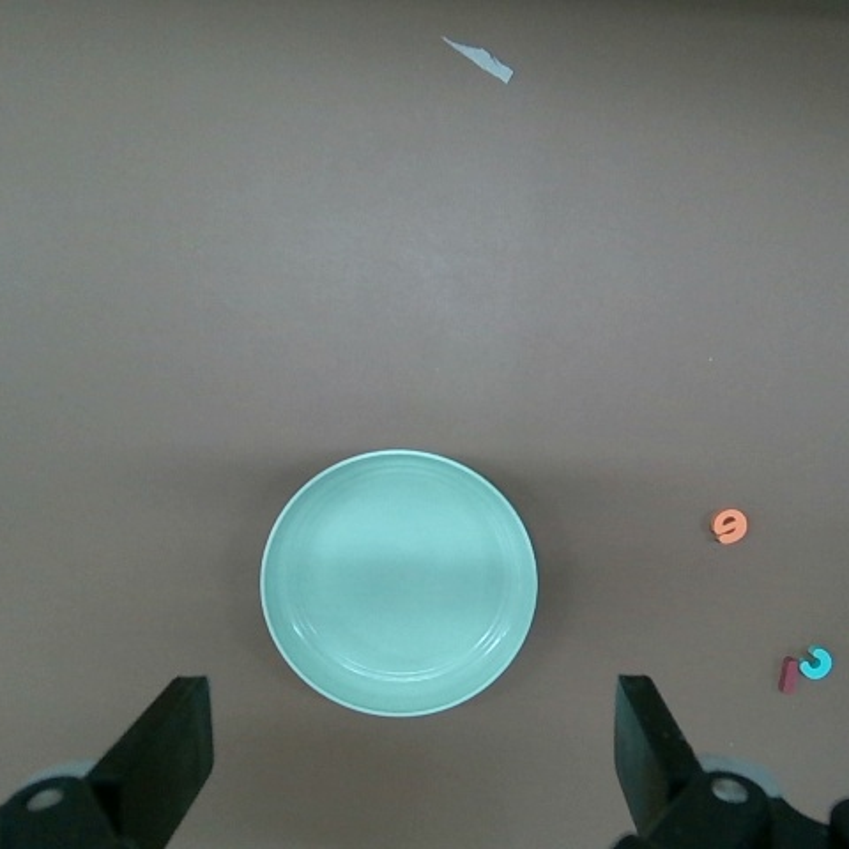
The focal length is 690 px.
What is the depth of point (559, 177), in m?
0.485
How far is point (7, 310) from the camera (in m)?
0.485
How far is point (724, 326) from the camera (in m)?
0.501
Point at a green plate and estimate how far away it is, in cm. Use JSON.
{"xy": [400, 584], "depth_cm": 51.5}
